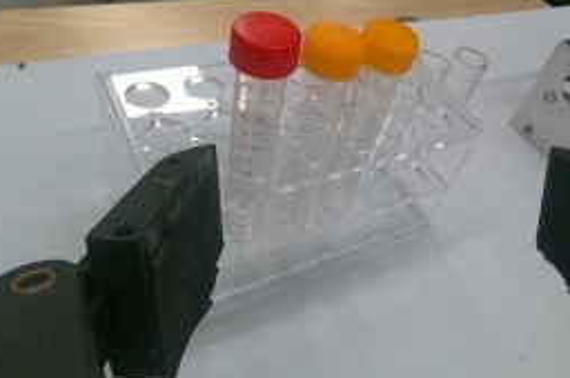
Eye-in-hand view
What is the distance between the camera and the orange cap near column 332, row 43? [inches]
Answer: 6.1 inches
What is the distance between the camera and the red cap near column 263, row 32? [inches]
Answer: 5.5 inches
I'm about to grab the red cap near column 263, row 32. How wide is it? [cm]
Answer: 2.0 centimetres
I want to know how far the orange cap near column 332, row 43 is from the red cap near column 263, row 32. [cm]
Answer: 2.5 centimetres
